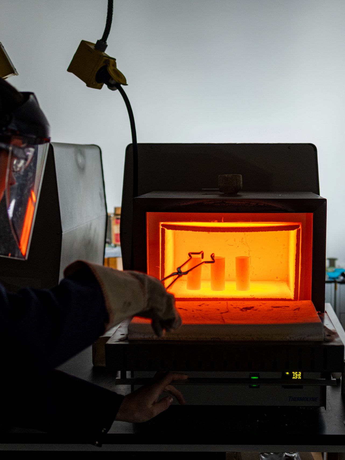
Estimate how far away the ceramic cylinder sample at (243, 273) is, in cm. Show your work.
Opposite edges: (242, 256), (242, 290)
Actual size: about 9.5 cm
Size in pixels = 290 - 256 = 34 px
Focal length: about 510 px
Depth = focal length * actual size / size in pixels = 510 * 9.5 / 34 = 142.5 cm
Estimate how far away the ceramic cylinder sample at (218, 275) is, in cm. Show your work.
Opposite edges: (217, 256), (217, 290)
Actual size: about 9.3 cm
Size in pixels = 290 - 256 = 34 px
Depth = focal length * actual size / size in pixels = 510 * 9.3 / 34 = 139.5 cm
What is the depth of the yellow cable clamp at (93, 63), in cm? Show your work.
Opposite edges: (77, 48), (126, 84)
Actual size: about 15.5 cm
Size in pixels = sqrt((126 - 77)^2 + (84 - 48)^2) = 61 px
Depth = focal length * actual size / size in pixels = 510 * 15.5 / 61 = 129.6 cm
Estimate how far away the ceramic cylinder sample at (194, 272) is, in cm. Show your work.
Opposite edges: (194, 255), (193, 290)
Actual size: about 9.4 cm
Size in pixels = sqrt((194 - 193)^2 + (290 - 255)^2) = 35 px
Depth = focal length * actual size / size in pixels = 510 * 9.4 / 35 = 137.0 cm
